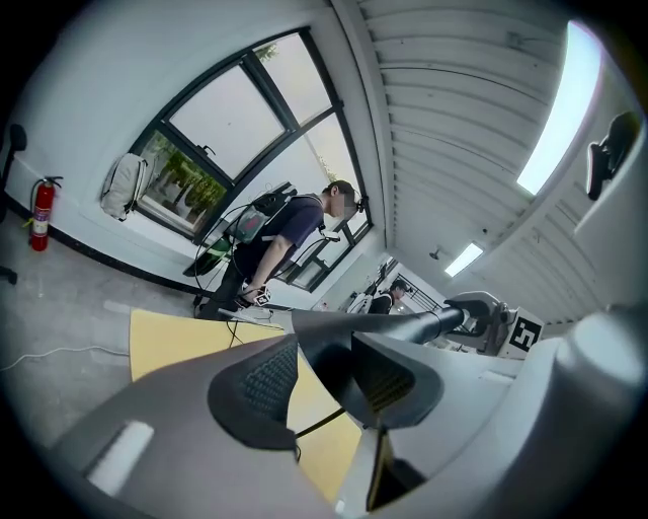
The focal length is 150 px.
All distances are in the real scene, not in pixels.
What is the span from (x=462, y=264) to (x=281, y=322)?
114.26 inches

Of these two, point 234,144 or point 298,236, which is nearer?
point 298,236

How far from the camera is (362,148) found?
180.5cm

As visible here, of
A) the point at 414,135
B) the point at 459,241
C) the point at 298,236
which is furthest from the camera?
the point at 459,241

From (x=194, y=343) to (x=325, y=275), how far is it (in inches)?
127.15

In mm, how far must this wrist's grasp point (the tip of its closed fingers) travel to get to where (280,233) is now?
677

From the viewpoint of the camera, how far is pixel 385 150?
1667 millimetres

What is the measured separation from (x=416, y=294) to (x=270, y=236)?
5.96 m

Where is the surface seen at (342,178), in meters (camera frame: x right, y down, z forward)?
(0.301, -1.223, 2.180)

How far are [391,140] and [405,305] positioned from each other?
5.36 metres

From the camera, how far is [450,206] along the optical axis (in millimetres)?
1740

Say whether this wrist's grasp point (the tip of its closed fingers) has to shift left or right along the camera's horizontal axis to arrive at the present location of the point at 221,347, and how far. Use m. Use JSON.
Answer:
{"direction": "left", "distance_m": 0.308}

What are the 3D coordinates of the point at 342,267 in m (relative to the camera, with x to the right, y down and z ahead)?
(0.452, 0.199, 3.494)

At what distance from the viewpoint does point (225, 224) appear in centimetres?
144.2

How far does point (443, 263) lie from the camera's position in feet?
9.32

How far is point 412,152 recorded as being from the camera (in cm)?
155.7

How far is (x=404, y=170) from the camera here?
191.7cm

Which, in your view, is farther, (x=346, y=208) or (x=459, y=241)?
(x=459, y=241)

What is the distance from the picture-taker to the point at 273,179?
1.51m

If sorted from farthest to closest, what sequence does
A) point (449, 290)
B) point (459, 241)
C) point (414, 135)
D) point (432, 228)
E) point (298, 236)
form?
point (449, 290), point (432, 228), point (459, 241), point (414, 135), point (298, 236)

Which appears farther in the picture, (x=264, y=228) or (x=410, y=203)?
(x=410, y=203)

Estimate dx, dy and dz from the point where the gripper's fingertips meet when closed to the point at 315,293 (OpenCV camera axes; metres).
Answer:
(-0.185, 0.751, 3.338)

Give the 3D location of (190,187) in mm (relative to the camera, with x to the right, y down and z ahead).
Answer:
(-1163, -630, 1022)

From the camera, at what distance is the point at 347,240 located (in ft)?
10.82

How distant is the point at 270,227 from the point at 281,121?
1193 millimetres

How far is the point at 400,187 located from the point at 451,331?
2.65 metres

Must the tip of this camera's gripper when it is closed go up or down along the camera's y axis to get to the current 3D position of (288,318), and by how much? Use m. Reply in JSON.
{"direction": "down", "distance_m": 0.989}
